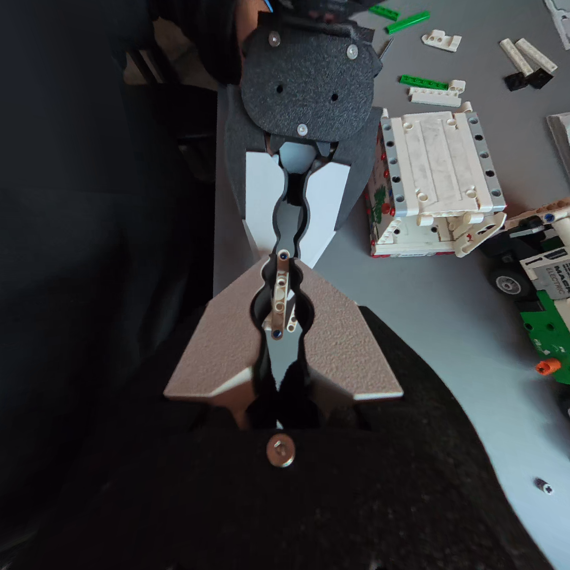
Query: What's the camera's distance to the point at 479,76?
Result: approximately 0.250 m
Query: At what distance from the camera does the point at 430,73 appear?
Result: approximately 0.255 m
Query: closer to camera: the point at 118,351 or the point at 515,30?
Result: the point at 118,351
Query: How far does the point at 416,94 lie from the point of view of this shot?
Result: approximately 0.247 m
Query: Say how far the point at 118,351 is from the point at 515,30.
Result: approximately 0.521 m
